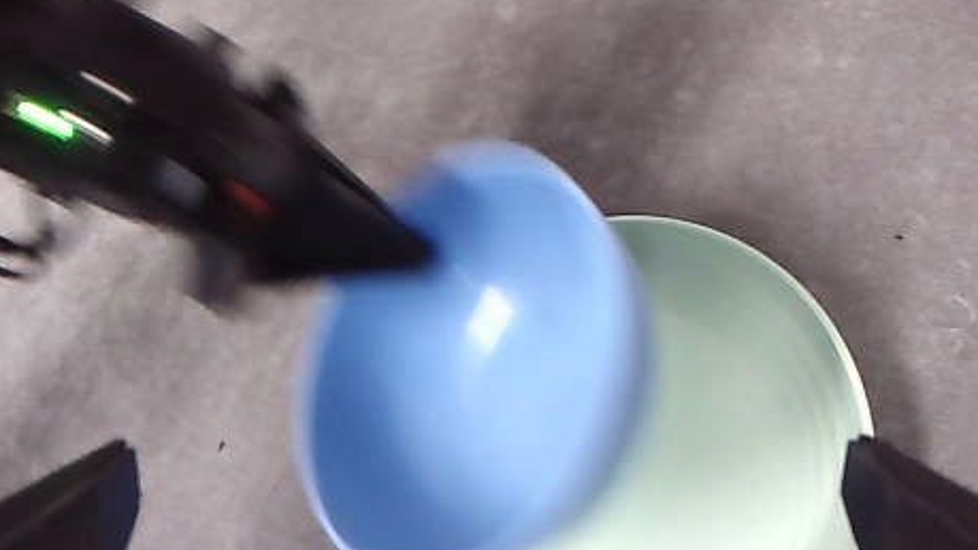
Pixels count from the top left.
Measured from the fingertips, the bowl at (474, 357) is 21.9 cm away.
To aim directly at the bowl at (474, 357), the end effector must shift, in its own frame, down.
